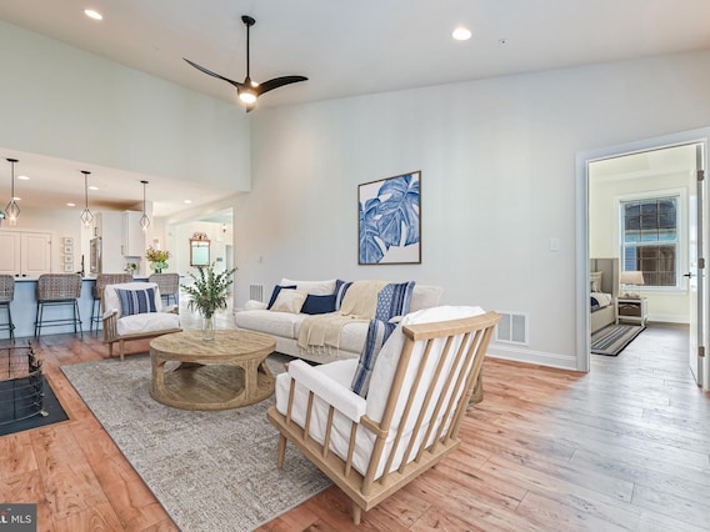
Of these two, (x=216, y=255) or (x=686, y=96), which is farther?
(x=216, y=255)

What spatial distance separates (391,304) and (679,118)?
2884mm

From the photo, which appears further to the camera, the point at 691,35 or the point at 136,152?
the point at 136,152

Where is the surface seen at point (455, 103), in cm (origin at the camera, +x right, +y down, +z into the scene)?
(118, -192, 430)

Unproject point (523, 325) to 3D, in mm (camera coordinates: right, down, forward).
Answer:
(1790, 633, 3896)

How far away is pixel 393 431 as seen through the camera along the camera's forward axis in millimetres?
1396

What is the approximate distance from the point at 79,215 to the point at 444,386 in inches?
462

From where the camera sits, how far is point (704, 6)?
2468mm

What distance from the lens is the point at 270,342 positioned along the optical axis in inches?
117

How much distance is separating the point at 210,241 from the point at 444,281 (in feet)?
33.1

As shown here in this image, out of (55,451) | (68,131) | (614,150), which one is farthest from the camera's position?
(68,131)

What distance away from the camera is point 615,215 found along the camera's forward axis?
7240 millimetres

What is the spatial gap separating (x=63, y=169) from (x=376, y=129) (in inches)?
187

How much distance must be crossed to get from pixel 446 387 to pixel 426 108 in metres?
3.94

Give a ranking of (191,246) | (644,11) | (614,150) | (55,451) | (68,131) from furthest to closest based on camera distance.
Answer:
(191,246), (68,131), (614,150), (644,11), (55,451)

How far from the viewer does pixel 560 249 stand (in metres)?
3.68

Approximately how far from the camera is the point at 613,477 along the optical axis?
70.8 inches

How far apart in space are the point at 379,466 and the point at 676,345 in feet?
17.5

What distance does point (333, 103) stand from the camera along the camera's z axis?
5636mm

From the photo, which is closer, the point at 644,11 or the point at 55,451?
the point at 55,451

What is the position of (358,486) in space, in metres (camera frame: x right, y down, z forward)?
(0.01, 0.84, 1.38)

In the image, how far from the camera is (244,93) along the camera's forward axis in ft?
11.8

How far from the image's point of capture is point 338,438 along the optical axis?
58.8 inches
